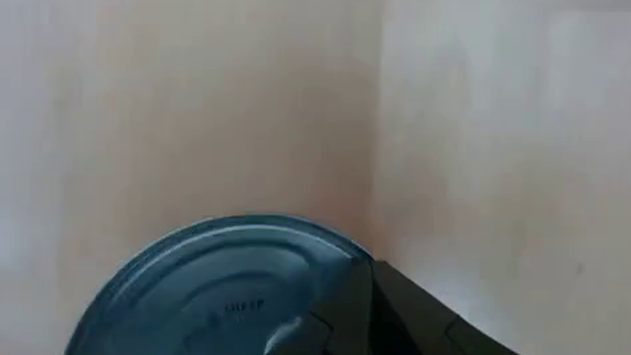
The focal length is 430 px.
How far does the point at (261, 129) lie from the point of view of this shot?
Looks like 0.135 metres.
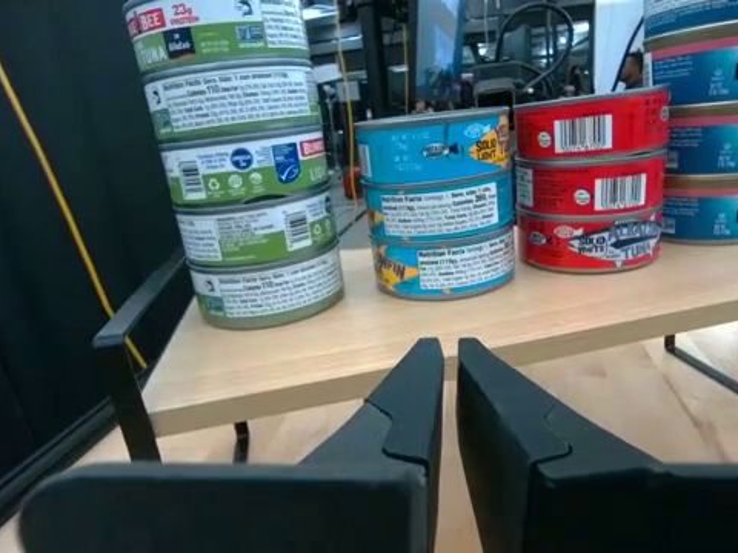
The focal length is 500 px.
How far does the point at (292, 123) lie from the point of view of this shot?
Looks like 0.251 metres.
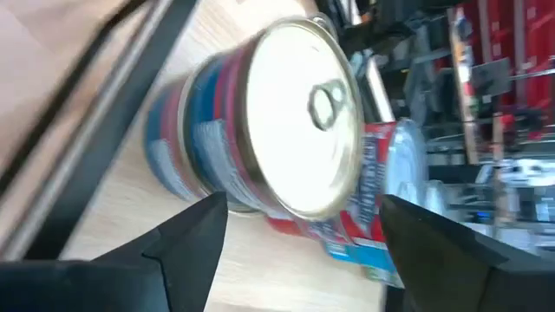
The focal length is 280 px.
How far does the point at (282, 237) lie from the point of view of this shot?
Looks like 0.225 metres.
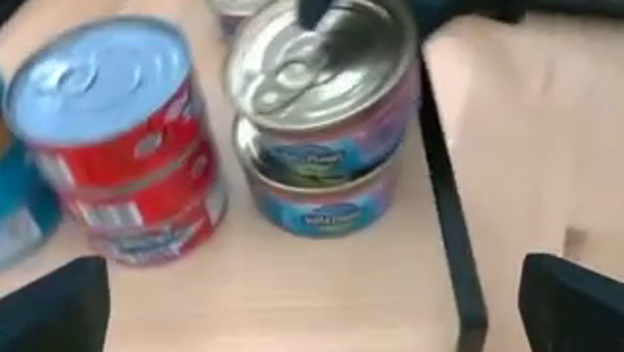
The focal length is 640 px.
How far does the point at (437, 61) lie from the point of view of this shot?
Looks like 0.637 metres.
